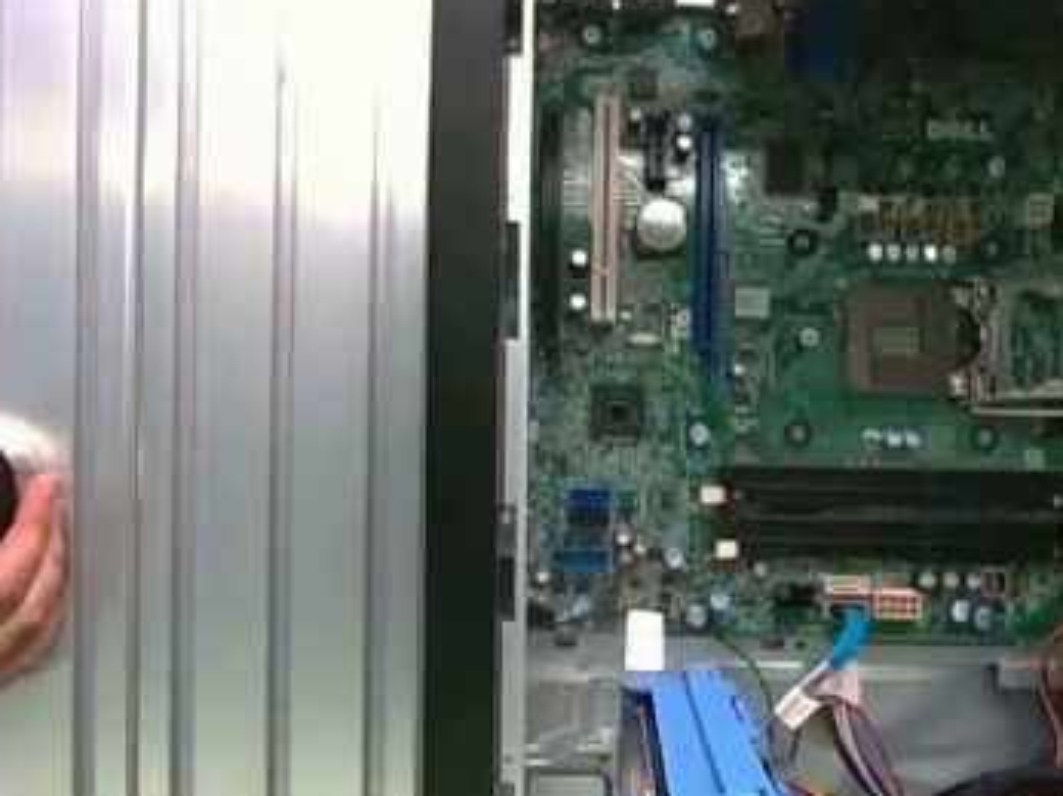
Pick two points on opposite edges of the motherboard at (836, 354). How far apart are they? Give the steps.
Actual size ≈ 21.3 cm
Edges: (829, 616), (845, 75)
Size in the image = √((845 - 829)² + (616 - 75)²) = 541 px
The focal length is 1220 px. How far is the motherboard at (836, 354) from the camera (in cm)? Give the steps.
Distance = focal length × actual size / size in the image = 1220 × 21.3 / 541 = 48.0 cm
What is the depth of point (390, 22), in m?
0.484
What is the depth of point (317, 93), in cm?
48.4
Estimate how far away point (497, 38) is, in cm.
31.7
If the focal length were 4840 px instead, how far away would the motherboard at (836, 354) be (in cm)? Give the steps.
Distance = focal length × actual size / size in the image = 4840 × 21.3 / 541 = 190.6 cm
